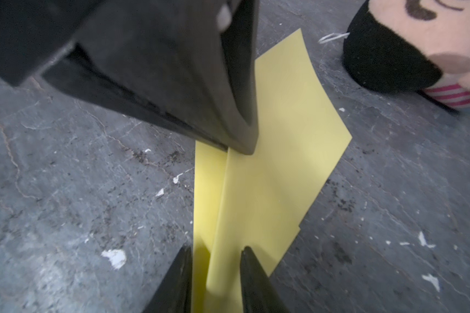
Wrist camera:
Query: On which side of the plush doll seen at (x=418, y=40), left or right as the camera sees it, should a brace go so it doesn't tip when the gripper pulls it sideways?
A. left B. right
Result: A.
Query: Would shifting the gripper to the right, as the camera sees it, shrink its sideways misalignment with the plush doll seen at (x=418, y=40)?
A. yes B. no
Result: A.
